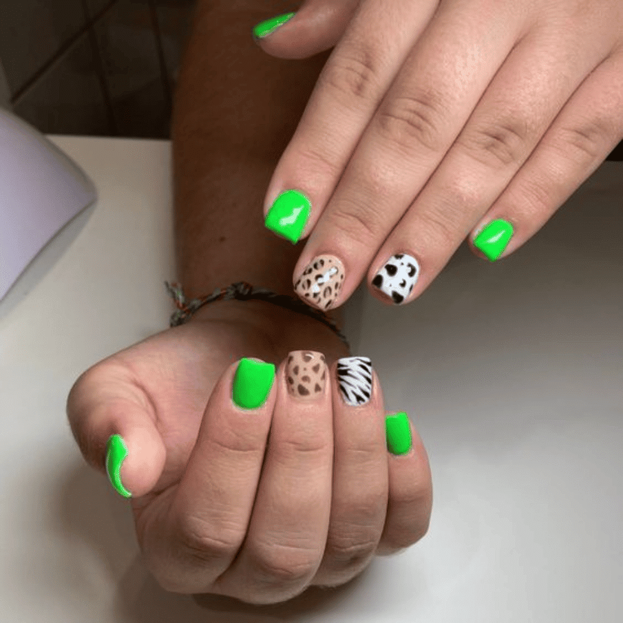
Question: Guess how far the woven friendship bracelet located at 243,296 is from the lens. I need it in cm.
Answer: roughly 53.9 cm

